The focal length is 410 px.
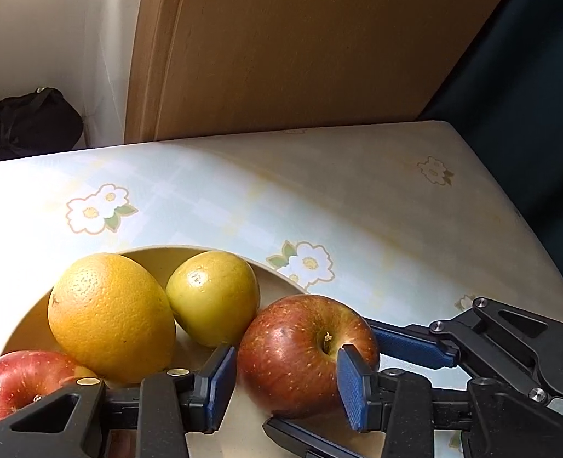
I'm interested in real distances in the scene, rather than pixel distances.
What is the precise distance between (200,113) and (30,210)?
0.511 ft

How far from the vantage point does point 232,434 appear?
188 millimetres

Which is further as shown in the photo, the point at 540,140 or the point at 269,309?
the point at 540,140

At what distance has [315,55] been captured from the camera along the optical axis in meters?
0.32

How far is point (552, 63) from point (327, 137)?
278mm

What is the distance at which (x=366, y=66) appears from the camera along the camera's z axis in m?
0.35

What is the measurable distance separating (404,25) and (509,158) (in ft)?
0.75

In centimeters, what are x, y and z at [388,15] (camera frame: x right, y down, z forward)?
(8.9, -18.2, 30.3)

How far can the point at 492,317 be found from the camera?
179 mm

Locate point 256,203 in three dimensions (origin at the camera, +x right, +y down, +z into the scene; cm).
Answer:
(-1.8, -1.8, 29.2)

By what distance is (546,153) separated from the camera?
1.307 feet

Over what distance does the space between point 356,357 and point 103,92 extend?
593mm

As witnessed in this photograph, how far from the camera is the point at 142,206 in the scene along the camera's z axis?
0.26 m

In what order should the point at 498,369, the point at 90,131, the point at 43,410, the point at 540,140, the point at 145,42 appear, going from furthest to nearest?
the point at 90,131
the point at 540,140
the point at 145,42
the point at 498,369
the point at 43,410

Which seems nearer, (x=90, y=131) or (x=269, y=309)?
(x=269, y=309)

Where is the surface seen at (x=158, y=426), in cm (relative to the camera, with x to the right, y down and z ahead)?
(-2.5, 4.0, 7.3)

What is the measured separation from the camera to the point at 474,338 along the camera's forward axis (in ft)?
0.57

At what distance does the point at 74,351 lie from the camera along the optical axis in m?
0.15

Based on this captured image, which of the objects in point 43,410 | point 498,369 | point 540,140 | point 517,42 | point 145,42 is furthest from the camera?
point 540,140

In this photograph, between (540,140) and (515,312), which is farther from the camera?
(540,140)

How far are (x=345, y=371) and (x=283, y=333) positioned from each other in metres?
0.04

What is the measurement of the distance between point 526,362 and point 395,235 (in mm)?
173

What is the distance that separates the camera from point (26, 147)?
74.7 cm
